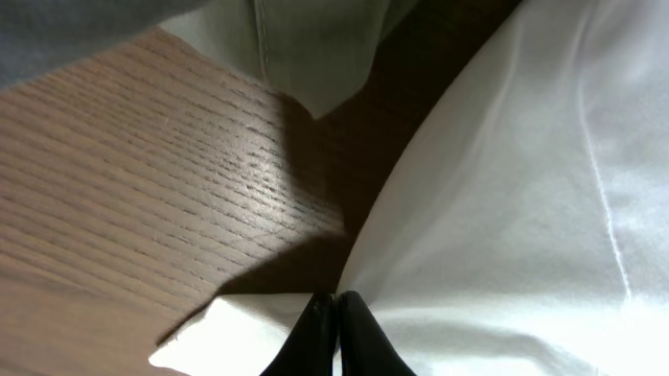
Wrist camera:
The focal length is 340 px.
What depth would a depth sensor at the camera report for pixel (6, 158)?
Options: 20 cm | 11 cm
11 cm
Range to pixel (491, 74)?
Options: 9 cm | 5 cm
9 cm
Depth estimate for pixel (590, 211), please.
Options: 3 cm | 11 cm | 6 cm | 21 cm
11 cm
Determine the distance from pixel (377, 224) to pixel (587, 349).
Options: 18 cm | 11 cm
11 cm
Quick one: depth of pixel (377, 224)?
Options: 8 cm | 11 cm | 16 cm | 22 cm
11 cm
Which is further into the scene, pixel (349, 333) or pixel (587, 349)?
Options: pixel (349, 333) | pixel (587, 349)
pixel (587, 349)
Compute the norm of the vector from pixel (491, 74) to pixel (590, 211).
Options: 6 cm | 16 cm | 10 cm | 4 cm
6 cm
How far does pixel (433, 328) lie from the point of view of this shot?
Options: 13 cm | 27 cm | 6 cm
13 cm
